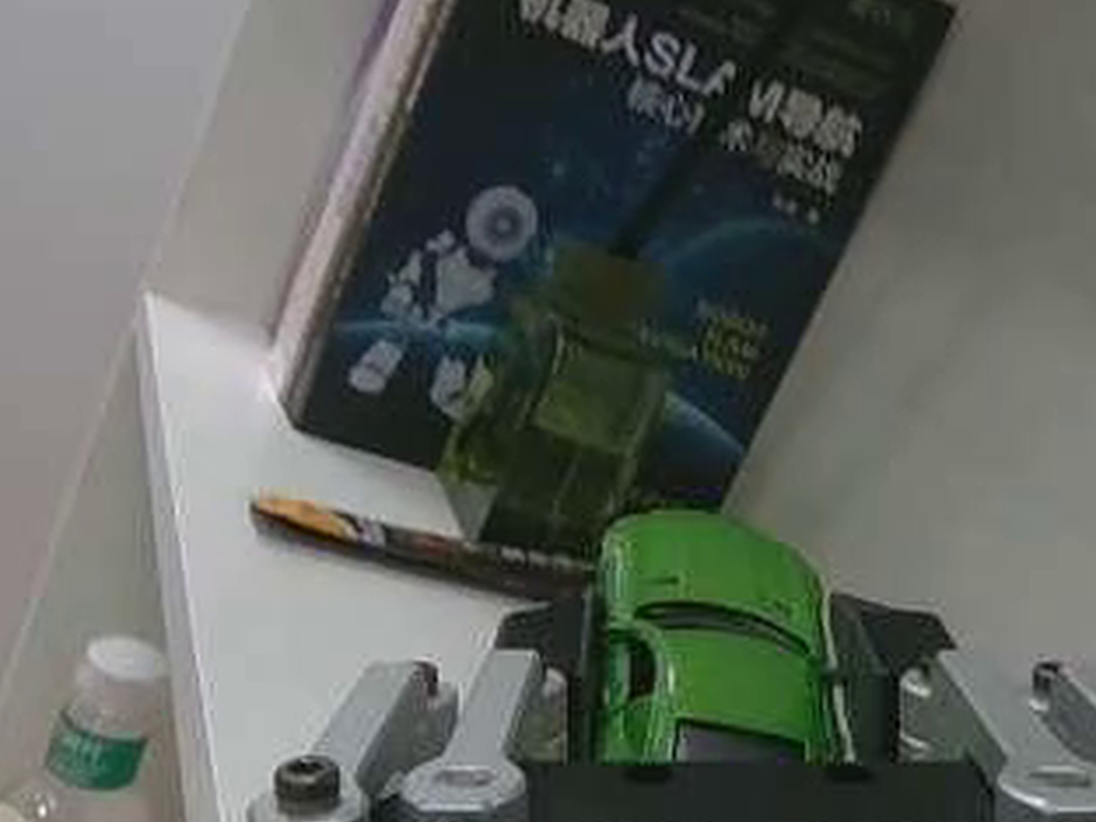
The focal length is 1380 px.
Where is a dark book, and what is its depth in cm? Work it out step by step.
Pixel: (621, 1)
Endpoints: (410, 116), (819, 300)
Size in the image = sqrt((819 - 410)^2 + (300 - 116)^2) = 448 px
Actual size ≈ 18.5 cm
Depth = focal length * actual size / size in the image = 1380 * 18.5 / 448 = 57.0 cm
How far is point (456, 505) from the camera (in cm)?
52.3
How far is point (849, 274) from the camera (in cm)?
57.4
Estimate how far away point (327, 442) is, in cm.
55.5
